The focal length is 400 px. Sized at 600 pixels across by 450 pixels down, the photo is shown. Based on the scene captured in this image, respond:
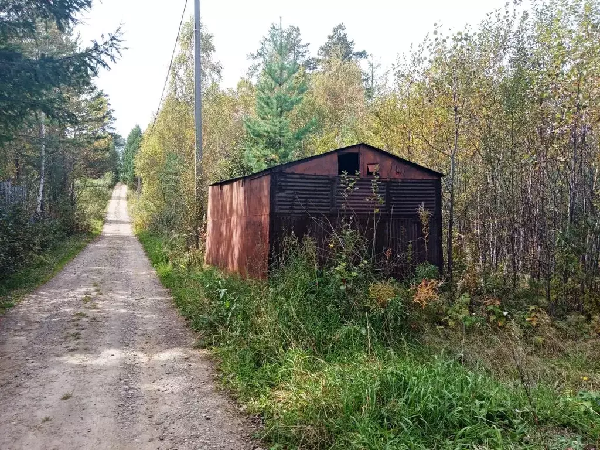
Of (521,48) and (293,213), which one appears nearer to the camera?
(293,213)

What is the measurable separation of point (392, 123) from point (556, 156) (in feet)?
15.2

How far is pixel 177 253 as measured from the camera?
12.7m

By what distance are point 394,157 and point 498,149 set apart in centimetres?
213

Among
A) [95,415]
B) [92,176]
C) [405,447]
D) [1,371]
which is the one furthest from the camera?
[92,176]

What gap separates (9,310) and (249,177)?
4925 mm

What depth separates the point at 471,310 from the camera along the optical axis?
6.30 m

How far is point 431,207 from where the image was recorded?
25.8 ft

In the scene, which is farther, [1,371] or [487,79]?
[487,79]

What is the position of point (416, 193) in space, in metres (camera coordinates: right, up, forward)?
(2.30, 0.62, 7.78)

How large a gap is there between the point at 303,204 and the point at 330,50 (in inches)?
1287

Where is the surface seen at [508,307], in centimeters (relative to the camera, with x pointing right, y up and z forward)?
(338, -134, 643)

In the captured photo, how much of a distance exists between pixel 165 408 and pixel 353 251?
3.57m

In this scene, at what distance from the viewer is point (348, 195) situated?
732 cm

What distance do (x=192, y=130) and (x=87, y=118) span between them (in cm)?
546

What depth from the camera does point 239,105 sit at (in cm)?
2538

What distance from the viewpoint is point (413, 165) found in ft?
25.7

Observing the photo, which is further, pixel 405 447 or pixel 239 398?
pixel 239 398

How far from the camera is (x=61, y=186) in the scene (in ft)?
68.8

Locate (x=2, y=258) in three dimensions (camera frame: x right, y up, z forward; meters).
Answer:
(-6.79, -0.77, 9.05)

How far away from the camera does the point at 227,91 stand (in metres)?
26.1

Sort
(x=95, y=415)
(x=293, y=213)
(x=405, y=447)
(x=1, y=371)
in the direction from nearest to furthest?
1. (x=405, y=447)
2. (x=95, y=415)
3. (x=1, y=371)
4. (x=293, y=213)

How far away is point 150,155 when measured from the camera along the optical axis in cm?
2505
